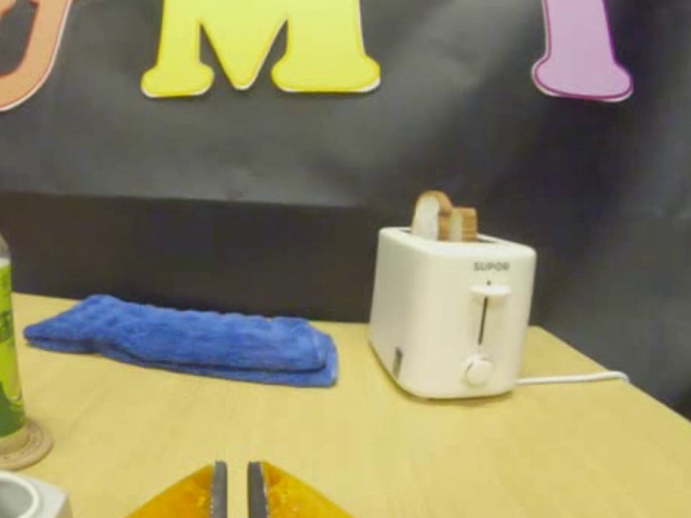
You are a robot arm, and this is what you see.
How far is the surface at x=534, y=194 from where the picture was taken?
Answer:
about 62.6 cm
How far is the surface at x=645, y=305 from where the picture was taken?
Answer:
about 60.5 cm
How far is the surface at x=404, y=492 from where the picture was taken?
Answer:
about 29.7 cm
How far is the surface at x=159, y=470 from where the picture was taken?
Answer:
about 29.7 cm
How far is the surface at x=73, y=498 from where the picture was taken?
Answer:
about 24.1 cm
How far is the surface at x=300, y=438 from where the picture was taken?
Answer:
about 37.0 cm
